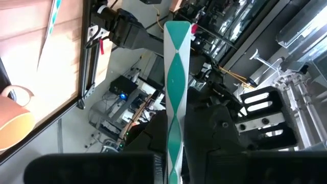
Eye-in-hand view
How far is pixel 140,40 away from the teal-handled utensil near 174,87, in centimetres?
roughly 37.8 cm
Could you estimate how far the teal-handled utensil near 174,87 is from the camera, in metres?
The teal-handled utensil near 174,87 sits about 0.086 m away.
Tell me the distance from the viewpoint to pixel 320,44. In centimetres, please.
292.2 cm or so.
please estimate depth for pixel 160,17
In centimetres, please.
391.8 cm from the camera.
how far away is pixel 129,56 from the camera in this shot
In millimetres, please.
Maybe 3613 mm.
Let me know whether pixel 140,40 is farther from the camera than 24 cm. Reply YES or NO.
YES
